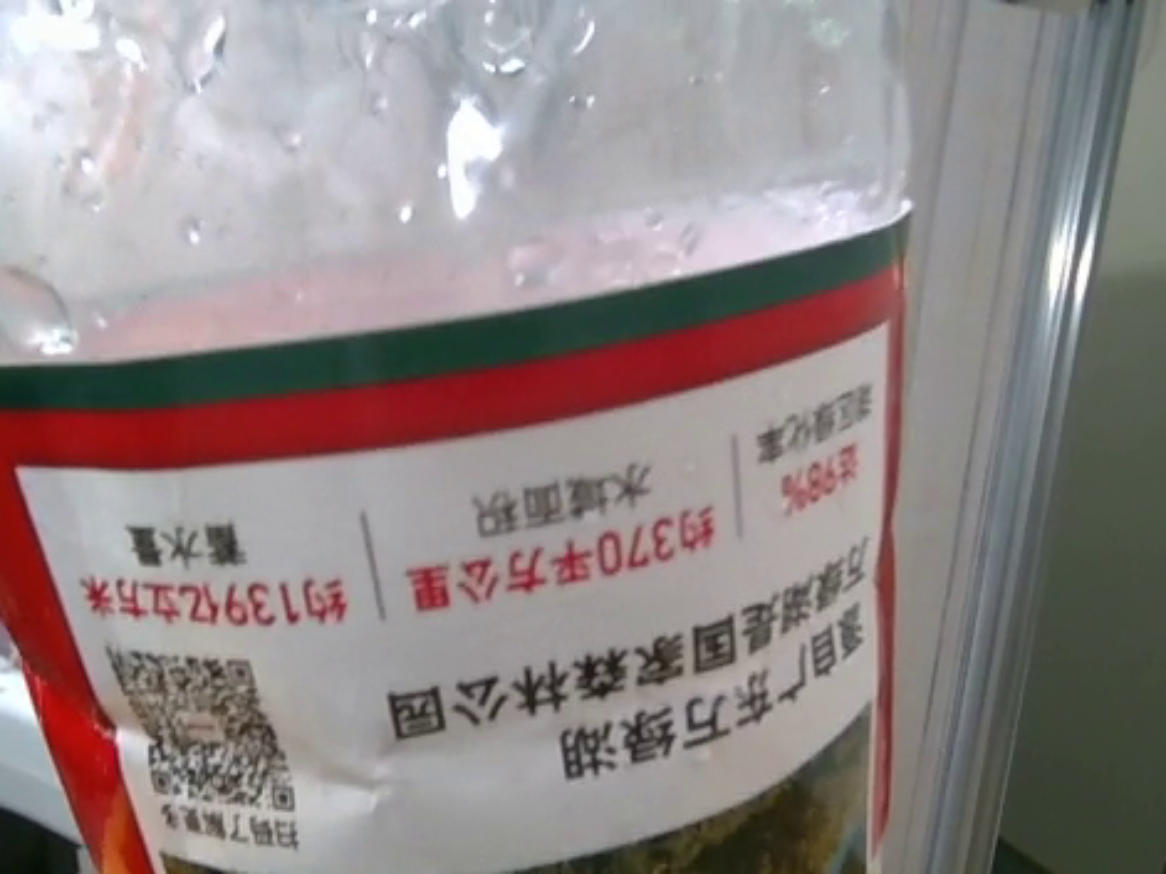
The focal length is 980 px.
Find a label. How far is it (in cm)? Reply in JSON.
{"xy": [476, 637], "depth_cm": 5.2}
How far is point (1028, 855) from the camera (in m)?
2.842
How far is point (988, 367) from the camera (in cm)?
86.2
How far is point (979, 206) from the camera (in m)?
0.826
